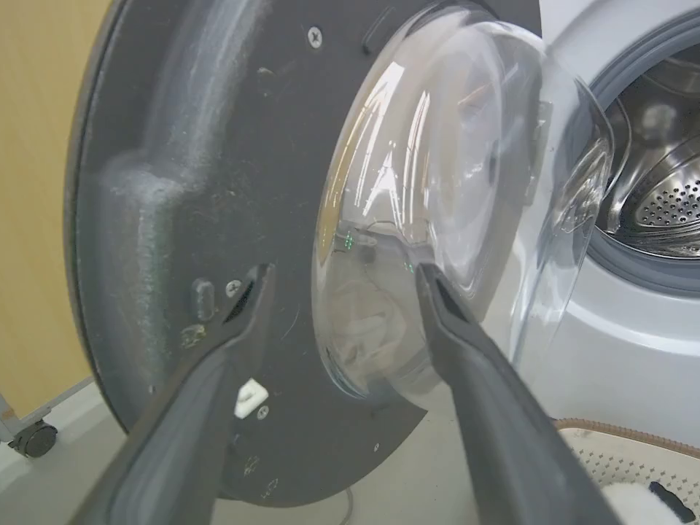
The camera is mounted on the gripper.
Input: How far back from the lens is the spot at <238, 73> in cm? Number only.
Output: 12.4
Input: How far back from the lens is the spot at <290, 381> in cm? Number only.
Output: 19.4
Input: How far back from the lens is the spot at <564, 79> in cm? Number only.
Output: 24.3
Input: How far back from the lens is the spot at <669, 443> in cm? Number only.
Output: 45.0
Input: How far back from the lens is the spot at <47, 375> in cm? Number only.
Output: 62.2
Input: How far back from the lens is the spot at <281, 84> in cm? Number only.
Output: 13.8
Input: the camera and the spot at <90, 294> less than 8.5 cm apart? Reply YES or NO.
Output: NO
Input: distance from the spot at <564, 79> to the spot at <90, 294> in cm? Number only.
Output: 30.6
